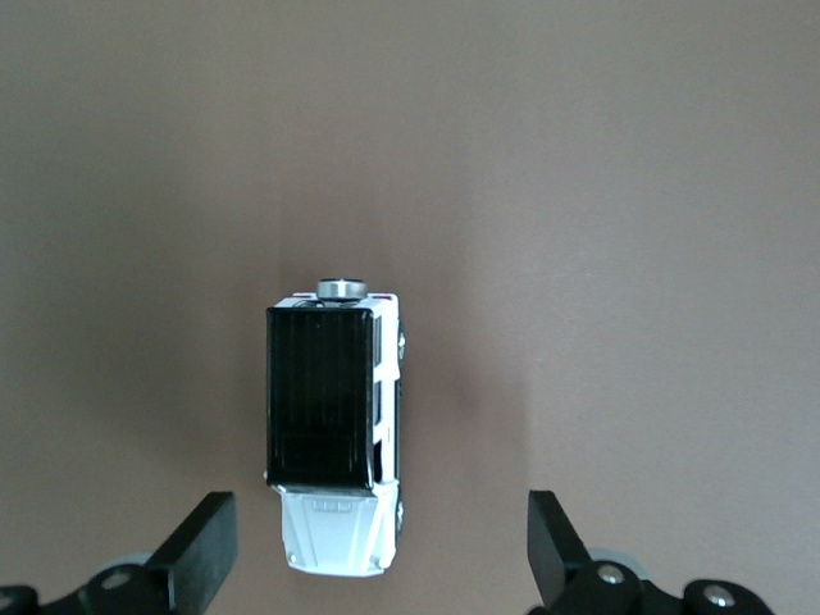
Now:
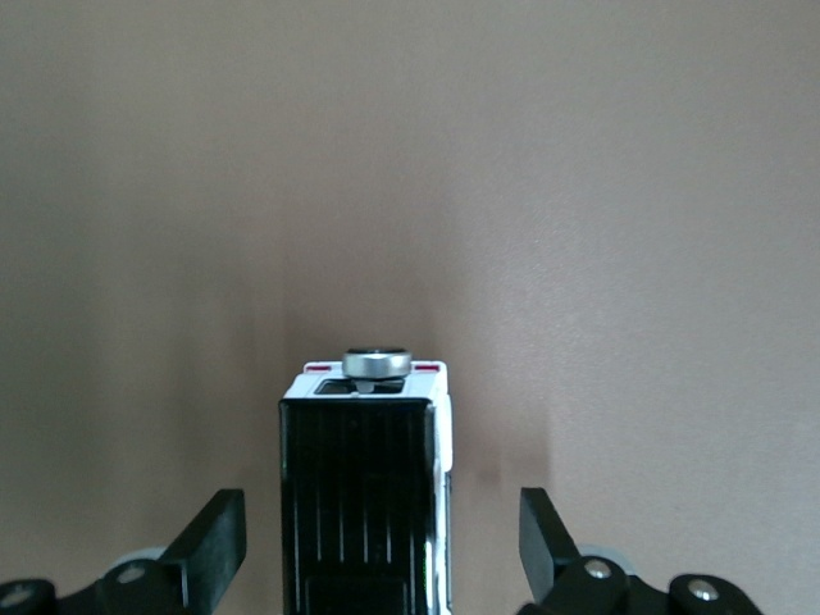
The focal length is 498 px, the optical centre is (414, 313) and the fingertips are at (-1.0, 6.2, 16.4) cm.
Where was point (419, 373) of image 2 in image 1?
[373, 299]
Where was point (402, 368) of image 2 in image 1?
[359, 293]
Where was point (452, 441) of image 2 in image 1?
[399, 356]
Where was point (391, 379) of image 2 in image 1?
[350, 301]
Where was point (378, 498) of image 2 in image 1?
[333, 378]
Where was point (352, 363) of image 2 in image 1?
[323, 287]
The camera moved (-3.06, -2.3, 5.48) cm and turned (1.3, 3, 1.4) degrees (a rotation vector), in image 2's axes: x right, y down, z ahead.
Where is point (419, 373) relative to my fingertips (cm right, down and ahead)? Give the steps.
Match in image 1: (373, 299)
Lens distortion: small
With the camera's turn undone = (373, 299) rotated by (-1.3, -3, -1.4) degrees = (346, 312)
Disparity in x = 346 - 419 = -73 px
Pixels from centre = 346 - 414 = -68 px
Depth = (focal length * move right - pixels from centre * move ahead) / disparity = (498 * (-3.06) - (-68) * 5.48) / (-73) = (-1523.88 - (-372.64)) / (-73) = -1151.24 / (-73) = 15.8 cm
Right of the camera = (x - centre x) * depth / focal length = (419 - 414) * 15.8 / 498 = 0.2 cm
Down from the camera = (y - centre y) * depth / focal length = (373 - 313) * 15.8 / 498 = 1.9 cm
From the fingertips = (right, down, depth) - fingertips = (0.2, 1.9, 15.8) - (-1.0, 6.2, 16.4) = (1.2, -4.3, -0.6) cm
If I closed now, would that point be between the fingertips? no
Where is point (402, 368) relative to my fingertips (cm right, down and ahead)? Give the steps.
Match in image 1: (359, 293)
Lens distortion: small
With the camera's turn undone = (359, 293) rotated by (-1.3, -3, -1.4) degrees = (332, 306)
Disparity in x = 332 - 402 = -70 px
Pixels from centre = 332 - 414 = -82 px
Depth = (focal length * move right - pixels from centre * move ahead) / disparity = (498 * (-3.06) - (-82) * 5.48) / (-70) = (-1523.88 - (-449.36)) / (-70) = -1074.52 / (-70) = 15.4 cm
Right of the camera = (x - centre x) * depth / focal length = (402 - 414) * 15.4 / 498 = -0.4 cm
Down from the camera = (y - centre y) * depth / focal length = (368 - 313) * 15.4 / 498 = 1.7 cm
From the fingertips = (right, down, depth) - fingertips = (-0.4, 1.7, 15.4) - (-1.0, 6.2, 16.4) = (0.6, -4.5, -1.0) cm
If I closed now, would that point be between the fingertips? no
